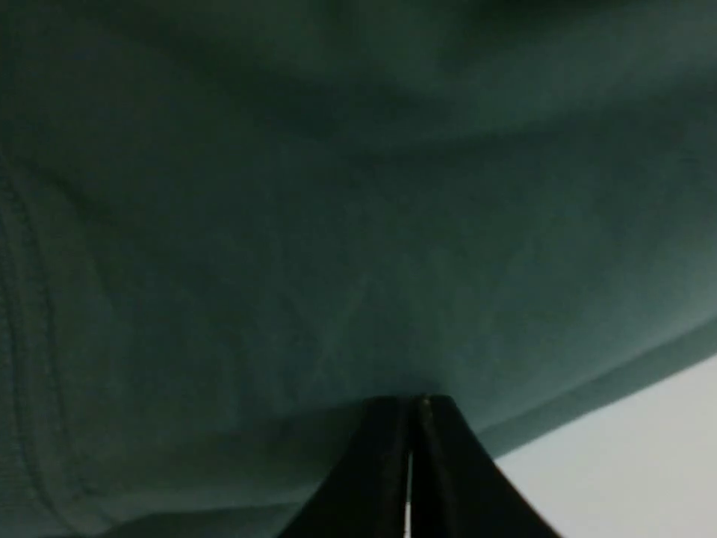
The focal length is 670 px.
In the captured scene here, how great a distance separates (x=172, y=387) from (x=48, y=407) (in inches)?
0.90

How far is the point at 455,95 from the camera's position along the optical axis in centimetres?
13.5

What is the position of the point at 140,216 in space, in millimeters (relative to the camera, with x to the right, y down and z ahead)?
(-42, -10, 135)

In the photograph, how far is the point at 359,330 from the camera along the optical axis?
139 millimetres

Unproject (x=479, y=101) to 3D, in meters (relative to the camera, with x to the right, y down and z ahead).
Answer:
(0.025, -0.034, 0.137)

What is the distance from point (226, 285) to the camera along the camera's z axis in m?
0.137

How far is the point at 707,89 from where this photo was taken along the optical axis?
0.482 ft

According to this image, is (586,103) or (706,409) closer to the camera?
(586,103)

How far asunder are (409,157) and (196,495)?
0.266 ft

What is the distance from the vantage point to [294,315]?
0.138m

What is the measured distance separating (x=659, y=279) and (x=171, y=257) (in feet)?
0.348

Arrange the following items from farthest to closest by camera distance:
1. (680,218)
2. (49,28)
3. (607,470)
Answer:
(607,470), (680,218), (49,28)

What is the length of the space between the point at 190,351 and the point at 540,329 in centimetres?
7.4

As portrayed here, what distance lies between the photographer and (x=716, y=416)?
20.5 centimetres

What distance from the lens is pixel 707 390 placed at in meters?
0.201

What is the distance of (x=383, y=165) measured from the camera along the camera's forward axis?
0.455ft

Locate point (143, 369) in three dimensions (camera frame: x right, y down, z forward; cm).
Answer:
(-4.2, 2.0, 13.7)

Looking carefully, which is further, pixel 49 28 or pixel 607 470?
pixel 607 470

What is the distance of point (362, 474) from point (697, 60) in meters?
0.117

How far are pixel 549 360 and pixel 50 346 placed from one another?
102 millimetres

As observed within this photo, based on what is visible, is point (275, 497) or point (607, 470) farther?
point (607, 470)

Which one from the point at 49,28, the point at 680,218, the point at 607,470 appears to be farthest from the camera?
the point at 607,470

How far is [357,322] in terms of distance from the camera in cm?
13.9
